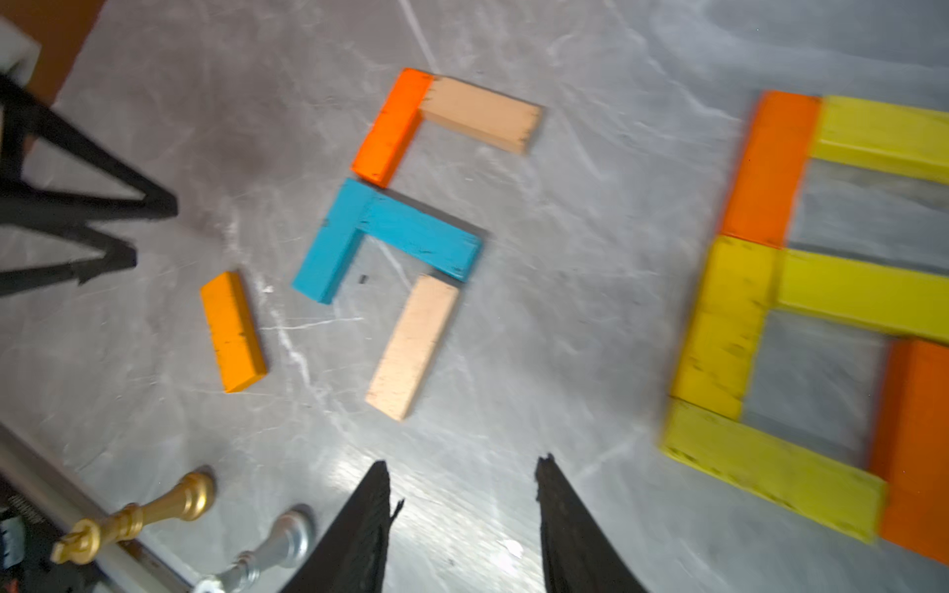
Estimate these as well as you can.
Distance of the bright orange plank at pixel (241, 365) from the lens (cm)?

24.9cm

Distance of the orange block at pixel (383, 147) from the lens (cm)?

25.6cm

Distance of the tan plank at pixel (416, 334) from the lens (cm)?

22.2cm

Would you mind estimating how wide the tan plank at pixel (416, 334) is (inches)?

1.3in

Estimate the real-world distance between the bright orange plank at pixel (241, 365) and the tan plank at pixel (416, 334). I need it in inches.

5.5in

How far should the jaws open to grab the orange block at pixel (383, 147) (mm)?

32mm

